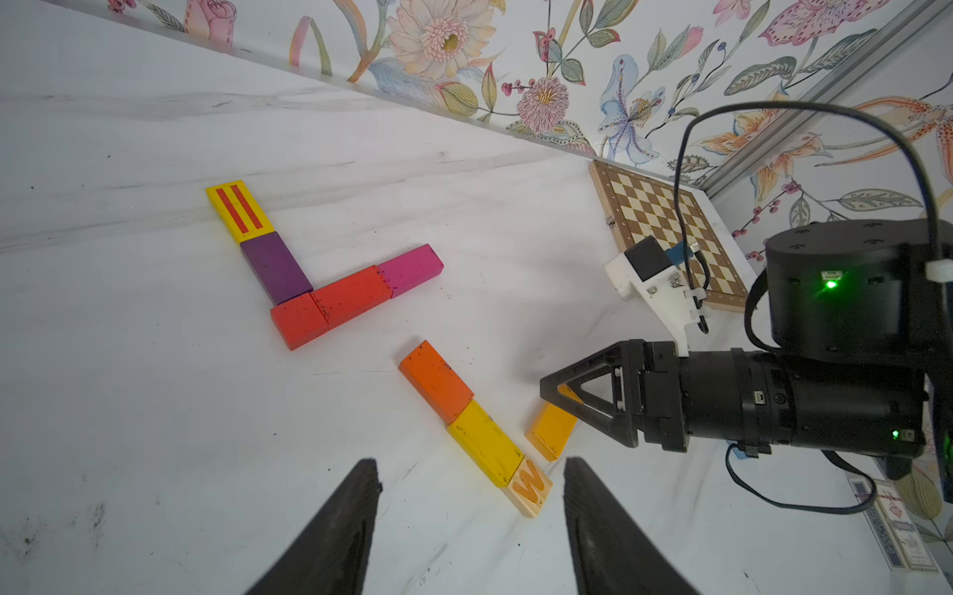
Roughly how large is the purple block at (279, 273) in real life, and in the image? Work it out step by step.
Real size ≈ 5.8 cm
Edges: (257, 237), (294, 297)
Size in pixels = √((294 − 257)² + (297 − 237)²) = 70 px
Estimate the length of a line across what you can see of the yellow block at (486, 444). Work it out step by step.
Real size ≈ 3.1 cm
Edges: (472, 458), (502, 431)
Size in pixels = √((502 − 472)² + (458 − 431)²) = 40 px
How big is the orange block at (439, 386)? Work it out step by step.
Real size ≈ 5.9 cm
Edges: (411, 353), (461, 411)
Size in pixels = √((461 − 411)² + (411 − 353)²) = 77 px
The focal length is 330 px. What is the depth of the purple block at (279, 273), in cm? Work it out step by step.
Distance from the camera = focal length × real size ÷ size in pixels = 330 × 5.8 ÷ 70 = 27.3 cm
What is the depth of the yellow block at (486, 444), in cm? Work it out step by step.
Distance from the camera = focal length × real size ÷ size in pixels = 330 × 3.1 ÷ 40 = 25.6 cm
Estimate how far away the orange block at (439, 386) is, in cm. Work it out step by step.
Distance from the camera = focal length × real size ÷ size in pixels = 330 × 5.9 ÷ 77 = 25.3 cm
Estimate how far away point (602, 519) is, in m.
0.071
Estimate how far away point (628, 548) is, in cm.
6.4
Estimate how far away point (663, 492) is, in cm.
31.6
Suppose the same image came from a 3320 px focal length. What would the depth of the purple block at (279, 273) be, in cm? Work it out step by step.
Distance from the camera = focal length × real size ÷ size in pixels = 3320 × 5.8 ÷ 70 = 275.1 cm
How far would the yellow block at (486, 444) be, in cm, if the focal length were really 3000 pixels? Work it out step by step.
Distance from the camera = focal length × real size ÷ size in pixels = 3000 × 3.1 ÷ 40 = 232.5 cm
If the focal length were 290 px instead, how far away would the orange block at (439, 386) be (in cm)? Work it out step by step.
Distance from the camera = focal length × real size ÷ size in pixels = 290 × 5.9 ÷ 77 = 22.2 cm
